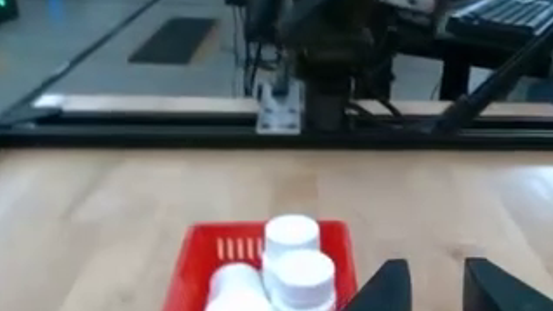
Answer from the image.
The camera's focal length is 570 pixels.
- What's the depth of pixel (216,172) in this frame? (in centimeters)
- 62.7 cm.
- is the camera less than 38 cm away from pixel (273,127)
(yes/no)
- No.
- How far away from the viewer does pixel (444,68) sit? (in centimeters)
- 100.3 cm.
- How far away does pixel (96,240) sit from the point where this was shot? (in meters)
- 0.513 m.
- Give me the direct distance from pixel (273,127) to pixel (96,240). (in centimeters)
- 25.6 cm.
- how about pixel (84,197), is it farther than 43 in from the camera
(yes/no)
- No.
